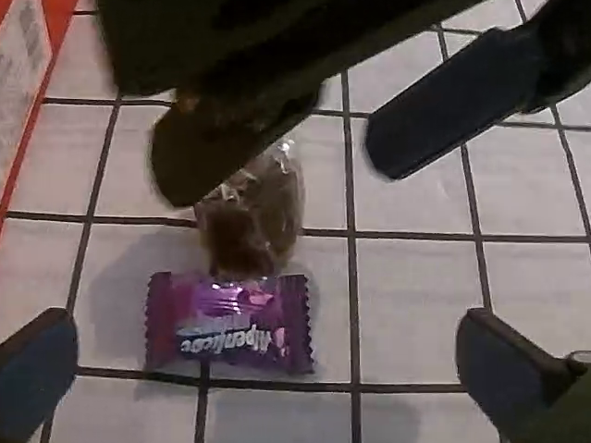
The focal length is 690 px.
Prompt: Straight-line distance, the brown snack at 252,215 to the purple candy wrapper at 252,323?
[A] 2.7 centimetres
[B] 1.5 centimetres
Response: A

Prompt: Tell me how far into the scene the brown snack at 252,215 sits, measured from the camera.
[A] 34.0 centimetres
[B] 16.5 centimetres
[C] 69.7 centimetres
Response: B

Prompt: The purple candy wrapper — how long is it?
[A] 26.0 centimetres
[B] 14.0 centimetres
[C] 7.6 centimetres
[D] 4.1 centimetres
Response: D

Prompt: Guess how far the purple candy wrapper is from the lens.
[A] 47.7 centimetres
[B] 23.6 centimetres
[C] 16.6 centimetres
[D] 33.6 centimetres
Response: C

